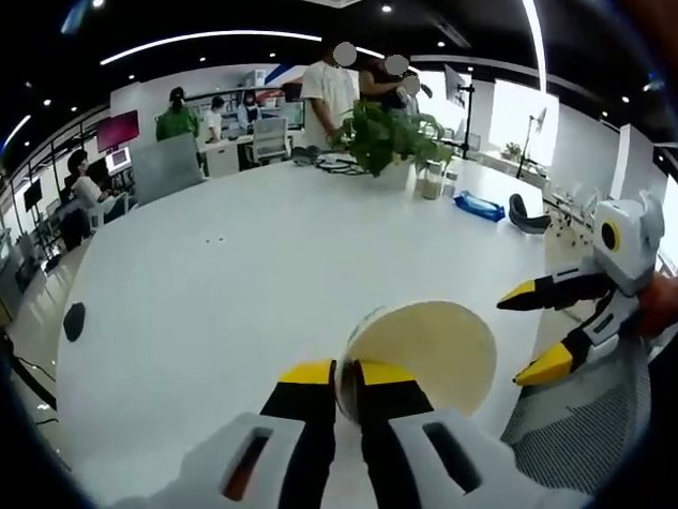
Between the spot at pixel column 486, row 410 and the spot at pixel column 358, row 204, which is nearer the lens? the spot at pixel column 486, row 410
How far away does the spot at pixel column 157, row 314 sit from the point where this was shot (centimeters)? 27.5 centimeters
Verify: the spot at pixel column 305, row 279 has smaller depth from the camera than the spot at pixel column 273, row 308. no
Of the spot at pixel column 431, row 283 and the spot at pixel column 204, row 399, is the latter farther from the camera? no
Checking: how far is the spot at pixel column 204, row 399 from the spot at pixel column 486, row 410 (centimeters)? 33.2 centimeters
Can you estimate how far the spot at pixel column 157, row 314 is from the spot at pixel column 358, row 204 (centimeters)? 55.1 centimeters
